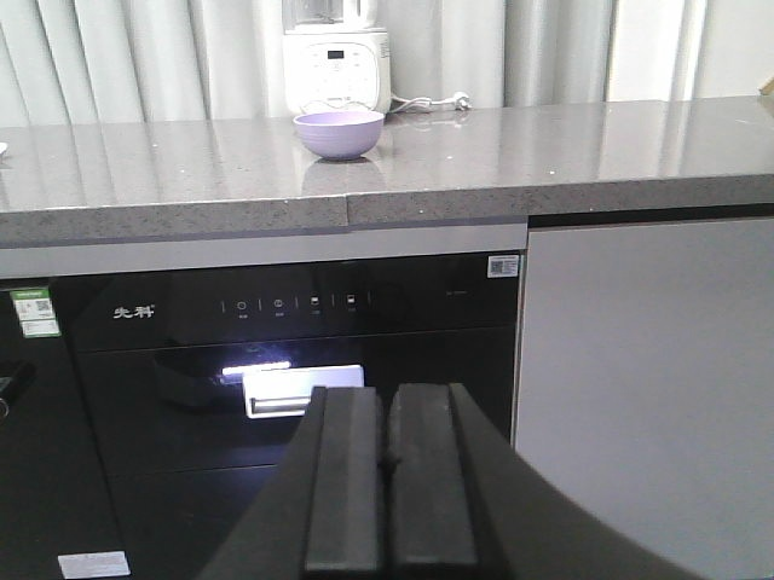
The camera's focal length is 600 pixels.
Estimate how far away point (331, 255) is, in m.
0.757
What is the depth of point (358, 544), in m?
0.074
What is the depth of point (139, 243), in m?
0.732
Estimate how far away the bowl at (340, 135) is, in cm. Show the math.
Actual size ~ 11.4 cm
Opposite edges: (299, 135), (379, 135)
Size in pixels = 379 - 299 = 80 px
Distance from the camera = focal length * actual size / size in pixels = 600 * 11.4 / 80 = 85.5 cm
